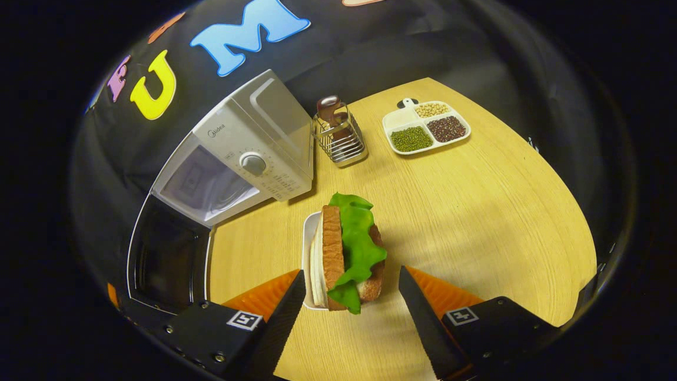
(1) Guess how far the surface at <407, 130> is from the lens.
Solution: 32.5 cm.
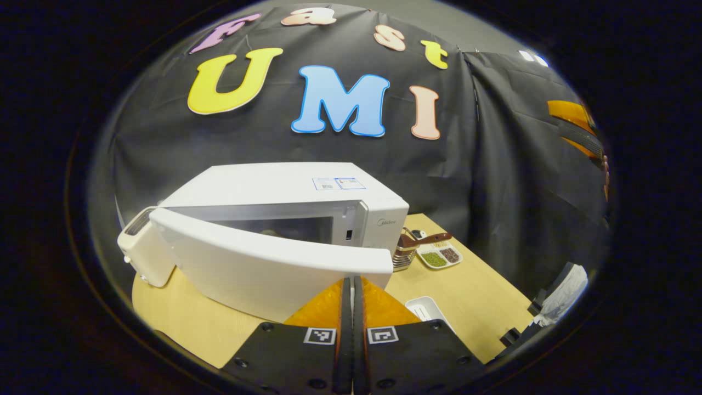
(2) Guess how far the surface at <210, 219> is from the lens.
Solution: 19.6 cm.
